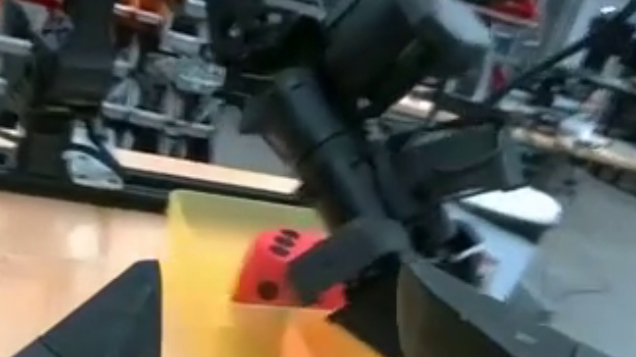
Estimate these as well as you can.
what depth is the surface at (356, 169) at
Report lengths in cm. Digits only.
36.0
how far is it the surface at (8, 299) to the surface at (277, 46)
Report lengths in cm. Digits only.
27.1
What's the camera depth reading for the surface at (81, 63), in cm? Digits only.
56.6
